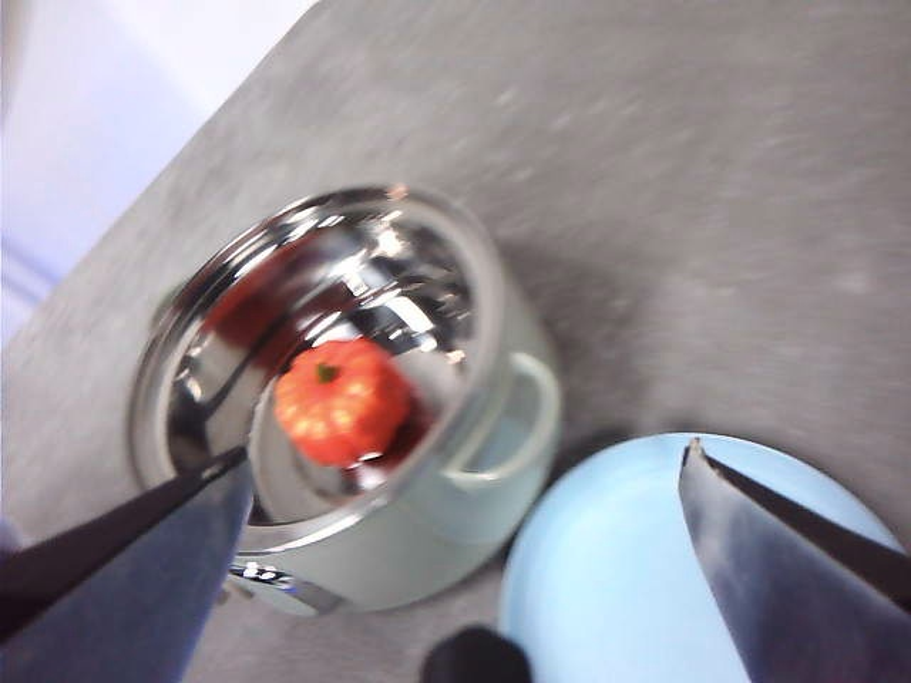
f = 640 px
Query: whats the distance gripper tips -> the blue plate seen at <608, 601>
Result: Something like 0.261 m.
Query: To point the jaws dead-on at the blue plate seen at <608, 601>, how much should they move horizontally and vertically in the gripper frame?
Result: Shift 0.078 m to the right and 0.189 m down.
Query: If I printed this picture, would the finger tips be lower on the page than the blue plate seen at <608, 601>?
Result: No.
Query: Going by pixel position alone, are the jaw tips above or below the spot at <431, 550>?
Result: In the camera image, the jaw tips are above the spot at <431, 550>.
